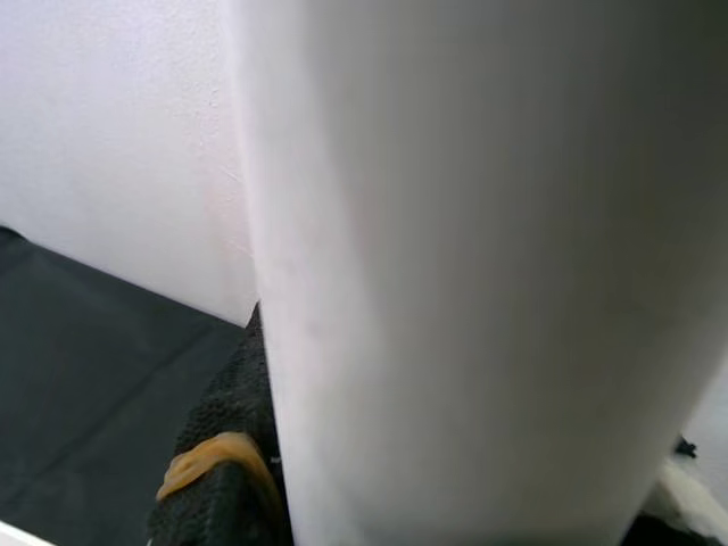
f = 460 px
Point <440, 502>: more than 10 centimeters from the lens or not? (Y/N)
N
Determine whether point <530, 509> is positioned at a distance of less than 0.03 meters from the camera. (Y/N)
N
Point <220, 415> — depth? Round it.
7 centimeters
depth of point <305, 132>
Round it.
7 centimeters
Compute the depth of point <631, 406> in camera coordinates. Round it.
6 centimeters
